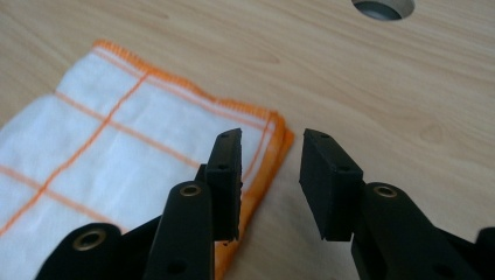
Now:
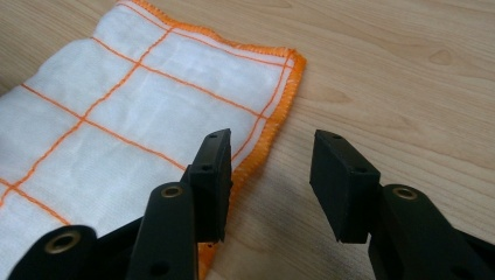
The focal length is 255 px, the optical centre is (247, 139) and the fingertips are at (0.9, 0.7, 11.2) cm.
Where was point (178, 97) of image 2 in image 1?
[151, 165]
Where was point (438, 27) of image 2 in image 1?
[430, 95]
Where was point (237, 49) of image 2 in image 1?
[216, 105]
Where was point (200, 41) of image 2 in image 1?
[176, 93]
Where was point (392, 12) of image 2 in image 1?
[384, 73]
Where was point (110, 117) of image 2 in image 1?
[73, 188]
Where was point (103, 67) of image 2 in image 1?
[66, 126]
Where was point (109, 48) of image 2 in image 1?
[73, 104]
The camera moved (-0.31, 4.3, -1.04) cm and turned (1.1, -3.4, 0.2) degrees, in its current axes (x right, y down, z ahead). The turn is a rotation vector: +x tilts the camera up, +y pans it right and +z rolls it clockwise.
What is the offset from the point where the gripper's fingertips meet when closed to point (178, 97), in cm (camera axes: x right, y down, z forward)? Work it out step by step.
Match in image 1: (151, 165)
Lens distortion: small
Without the rotation = (151, 165) rotated by (-1.1, 3.4, -0.2) degrees = (168, 170)
Parallax in y = 170 - 97 = 73 px
Pixels from centre = 170 - 139 = 31 px
Depth = (focal length · move down - pixels from centre · move ahead) / parallax = (255 · 4.3 - 31 · (-1.04)) / 73 = (1096.5 - (-32.24)) / 73 = 1128.74 / 73 = 15.5 cm
Right of the camera = (x - centre x) · depth / focal length = (178 - 247) · 15.5 / 255 = -4.2 cm
Down from the camera = (y - centre y) · depth / focal length = (97 - 139) · 15.5 / 255 = -2.6 cm
Offset = (right, down, depth) - fingertips = (-4.2, -2.6, 15.5) - (0.9, 0.7, 11.2) = (-5.1, -3.3, 4.3) cm
Would the fingertips close on that exact spot? no
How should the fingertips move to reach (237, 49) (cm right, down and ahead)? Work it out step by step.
Match in image 1: (216, 105)
Lens distortion: small
Without the rotation = (216, 105) rotated by (-1.1, 3.4, -0.2) degrees = (231, 110)
Parallax in y = 110 - 49 = 61 px
Pixels from centre = 110 - 139 = -29 px
Depth = (focal length · move down - pixels from centre · move ahead) / parallax = (255 · 4.3 - (-29) · (-1.04)) / 61 = (1096.5 - 30.16) / 61 = 1066.34 / 61 = 17.5 cm
Right of the camera = (x - centre x) · depth / focal length = (237 - 247) · 17.5 / 255 = -0.7 cm
Down from the camera = (y - centre y) · depth / focal length = (49 - 139) · 17.5 / 255 = -6.2 cm
Offset = (right, down, depth) - fingertips = (-0.7, -6.2, 17.5) - (0.9, 0.7, 11.2) = (-1.6, -6.9, 6.3) cm
Would the fingertips close on that exact spot? no
